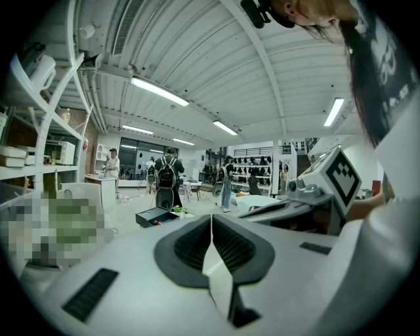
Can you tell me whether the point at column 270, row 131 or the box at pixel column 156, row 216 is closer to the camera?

the box at pixel column 156, row 216

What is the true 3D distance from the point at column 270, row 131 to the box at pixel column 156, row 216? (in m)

around 4.39m

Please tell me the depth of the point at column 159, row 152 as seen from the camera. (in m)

around 5.08m

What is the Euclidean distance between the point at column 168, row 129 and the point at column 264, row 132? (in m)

around 3.95m

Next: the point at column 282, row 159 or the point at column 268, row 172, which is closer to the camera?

the point at column 268, row 172

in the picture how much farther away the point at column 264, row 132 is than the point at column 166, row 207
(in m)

around 2.08m

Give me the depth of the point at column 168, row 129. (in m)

around 3.73m

